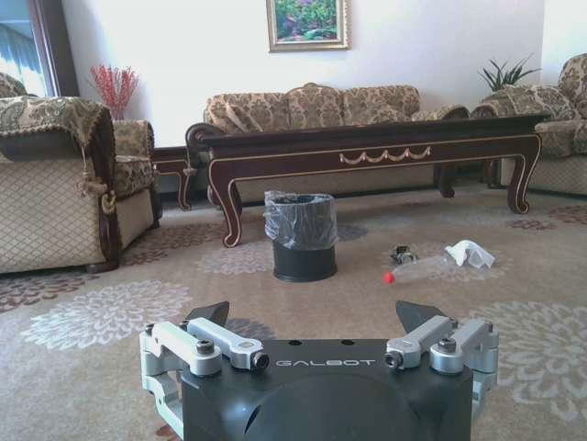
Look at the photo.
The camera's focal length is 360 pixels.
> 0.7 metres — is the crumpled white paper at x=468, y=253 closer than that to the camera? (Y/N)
N.
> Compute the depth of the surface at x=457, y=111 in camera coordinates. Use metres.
2.780 metres.
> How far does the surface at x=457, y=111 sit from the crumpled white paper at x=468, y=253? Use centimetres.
196.3 centimetres.
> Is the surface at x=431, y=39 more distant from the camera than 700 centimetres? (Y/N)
N.
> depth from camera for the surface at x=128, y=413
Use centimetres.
62.1 centimetres.
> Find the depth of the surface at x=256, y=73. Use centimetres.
348.4 centimetres.
